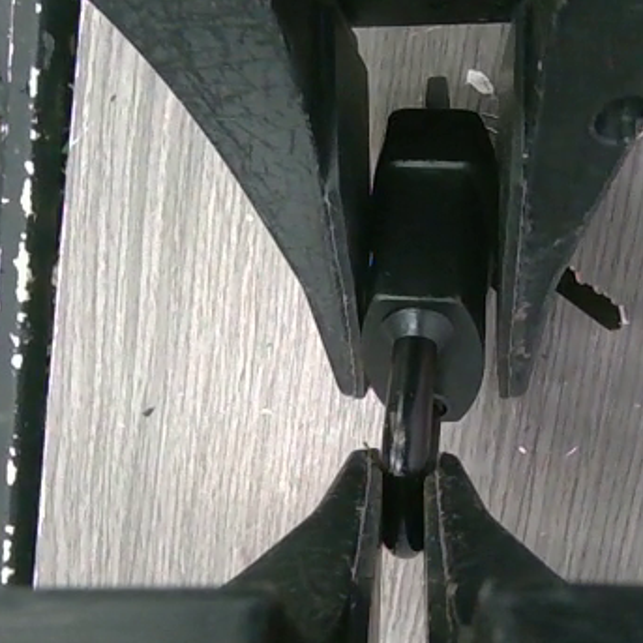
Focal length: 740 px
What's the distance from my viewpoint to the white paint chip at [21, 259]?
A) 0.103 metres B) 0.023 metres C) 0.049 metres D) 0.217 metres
D) 0.217 metres
